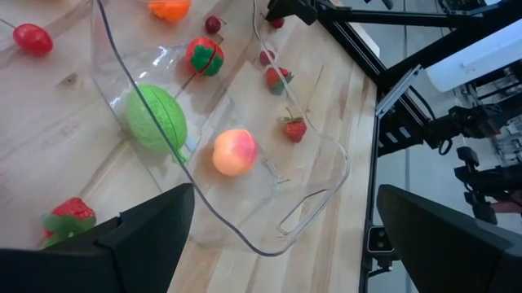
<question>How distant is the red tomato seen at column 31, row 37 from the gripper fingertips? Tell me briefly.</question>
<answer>My estimate: 26.3 cm.</answer>
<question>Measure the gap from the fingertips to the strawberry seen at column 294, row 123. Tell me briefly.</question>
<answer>Around 29.8 cm to the strawberry seen at column 294, row 123.</answer>
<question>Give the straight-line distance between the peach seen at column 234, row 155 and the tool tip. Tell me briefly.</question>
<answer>The gap is 18.2 cm.</answer>
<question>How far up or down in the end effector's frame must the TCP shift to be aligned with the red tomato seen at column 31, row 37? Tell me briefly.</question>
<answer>Move 7.0 cm up.</answer>
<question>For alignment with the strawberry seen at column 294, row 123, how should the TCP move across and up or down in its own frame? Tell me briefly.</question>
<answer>It's 3.6 cm right and 4.3 cm down.</answer>
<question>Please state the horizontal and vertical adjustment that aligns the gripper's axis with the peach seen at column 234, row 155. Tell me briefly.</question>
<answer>Move the gripper 4.2 cm left and 4.7 cm down.</answer>
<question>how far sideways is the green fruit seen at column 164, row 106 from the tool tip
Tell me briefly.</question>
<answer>Looks like 10.3 cm left.</answer>
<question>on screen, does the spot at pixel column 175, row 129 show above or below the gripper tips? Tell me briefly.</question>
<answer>In the photo, the spot at pixel column 175, row 129 is above the gripper tips.</answer>
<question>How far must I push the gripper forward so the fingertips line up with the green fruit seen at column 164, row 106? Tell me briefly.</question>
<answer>14.8 cm more.</answer>
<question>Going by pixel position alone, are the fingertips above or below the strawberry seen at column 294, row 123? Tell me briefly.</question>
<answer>In the image, the fingertips are below the strawberry seen at column 294, row 123.</answer>
